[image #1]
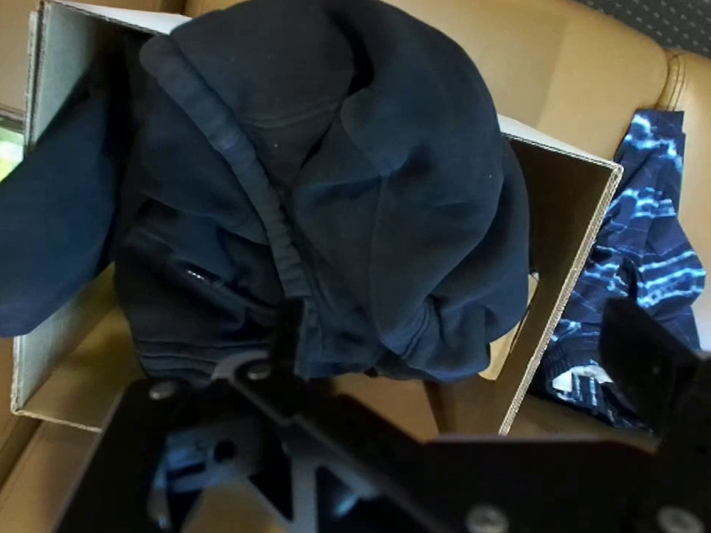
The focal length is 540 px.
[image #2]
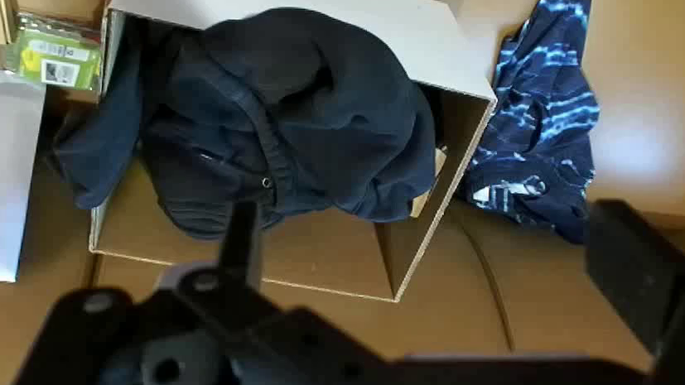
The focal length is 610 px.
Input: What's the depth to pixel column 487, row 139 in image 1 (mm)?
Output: Somewhere near 308 mm.
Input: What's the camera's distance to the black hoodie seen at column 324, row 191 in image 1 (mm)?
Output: Its depth is about 346 mm.
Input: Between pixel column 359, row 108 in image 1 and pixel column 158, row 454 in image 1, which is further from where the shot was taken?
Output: Pixel column 359, row 108 in image 1 lies farther out.
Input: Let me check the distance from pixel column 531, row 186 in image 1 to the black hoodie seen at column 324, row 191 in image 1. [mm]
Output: Around 201 mm, point to point.
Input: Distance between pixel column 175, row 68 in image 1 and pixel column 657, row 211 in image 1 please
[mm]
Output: Around 627 mm, point to point.
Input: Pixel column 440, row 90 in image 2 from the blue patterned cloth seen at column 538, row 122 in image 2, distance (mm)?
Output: Estimated: 332 mm.
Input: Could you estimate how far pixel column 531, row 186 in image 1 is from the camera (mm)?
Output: Estimated at 456 mm.
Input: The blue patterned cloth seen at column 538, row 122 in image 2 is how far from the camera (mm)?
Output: 986 mm from the camera.
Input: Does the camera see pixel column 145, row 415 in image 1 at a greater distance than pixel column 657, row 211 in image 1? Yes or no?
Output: no
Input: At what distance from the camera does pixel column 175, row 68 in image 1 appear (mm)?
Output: That's 304 mm.
